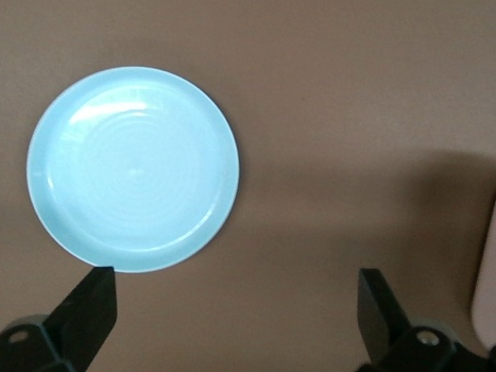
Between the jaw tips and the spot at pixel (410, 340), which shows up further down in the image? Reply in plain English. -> The spot at pixel (410, 340) is further down in the image.
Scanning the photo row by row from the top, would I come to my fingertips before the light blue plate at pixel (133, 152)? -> No.
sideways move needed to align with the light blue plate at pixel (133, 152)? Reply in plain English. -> 11.0 centimetres left or so.
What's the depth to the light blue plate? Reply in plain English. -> Around 38.3 centimetres.
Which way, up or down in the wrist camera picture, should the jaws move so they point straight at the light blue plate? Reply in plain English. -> Needs to go up.
